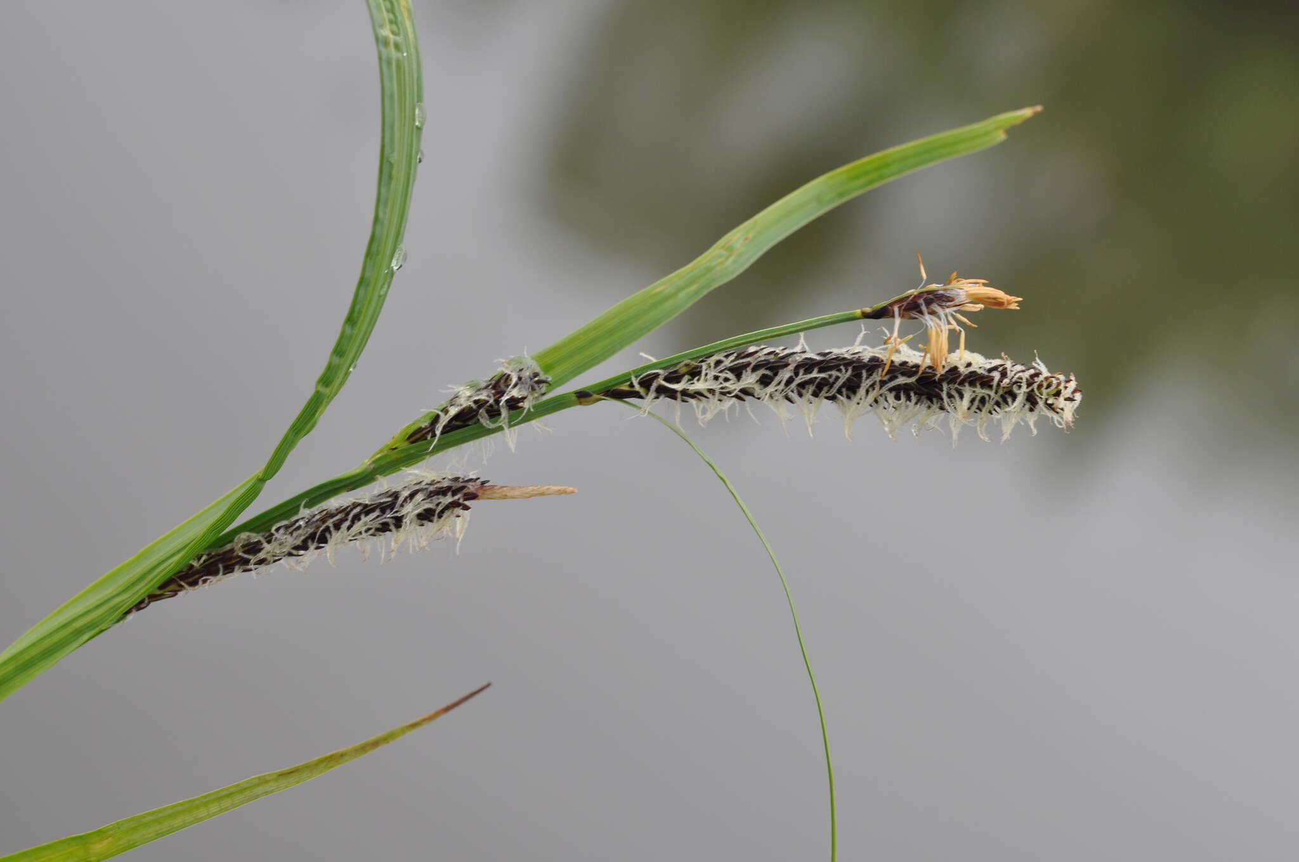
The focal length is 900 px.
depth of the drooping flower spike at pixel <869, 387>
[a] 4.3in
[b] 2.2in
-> [b]
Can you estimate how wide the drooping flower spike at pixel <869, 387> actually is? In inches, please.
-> 0.2in
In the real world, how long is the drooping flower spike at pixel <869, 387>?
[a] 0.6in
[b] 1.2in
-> [b]
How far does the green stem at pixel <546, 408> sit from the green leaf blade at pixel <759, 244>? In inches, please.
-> 0.7in
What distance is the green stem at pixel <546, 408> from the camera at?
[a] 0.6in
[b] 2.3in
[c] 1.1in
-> [b]
